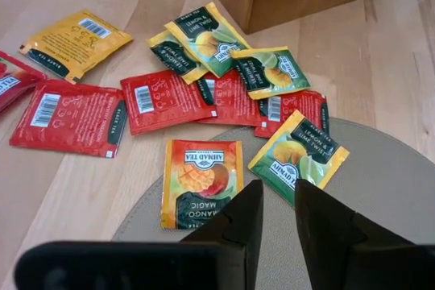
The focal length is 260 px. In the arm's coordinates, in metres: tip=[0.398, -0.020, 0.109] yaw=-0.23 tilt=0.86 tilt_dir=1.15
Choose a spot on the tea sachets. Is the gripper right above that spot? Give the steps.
Tea sachets: at (204, 181)
Spot straight below the gripper: (241, 237)
Gap right in the picture ~ -0.033 m
Gap up in the picture ~ 0.043 m
Picture right, in the arm's axes = (cos(yaw), sin(yaw)) = (cos(-0.23), sin(-0.23)) = (0.974, -0.228)
Picture up, in the arm's axes = (-sin(yaw), cos(yaw)) = (0.228, 0.974)
Move = gap right * picture right + gap up * picture up = -0.033 * (0.974, -0.228) + 0.043 * (0.228, 0.974) = (-0.022, 0.049) m
Target = tip + move = (0.398, -0.020) + (-0.022, 0.049) = (0.376, 0.029) m
Distance to move = sqrt((-0.022)**2 + 0.049**2) = 0.054 m
Lined up (within 0.02 m)? 0.054 >= 0.02, so no
